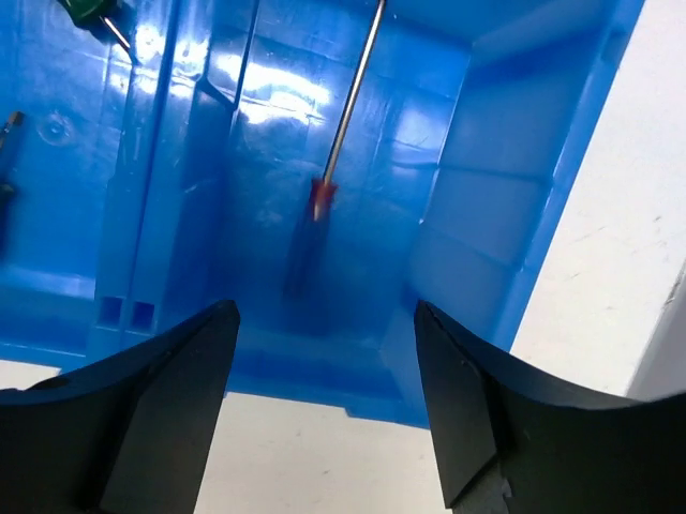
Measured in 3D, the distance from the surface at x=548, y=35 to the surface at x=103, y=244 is 19.8cm.
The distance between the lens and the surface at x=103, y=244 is 13.8cm.
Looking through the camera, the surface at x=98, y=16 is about 20.8cm away.
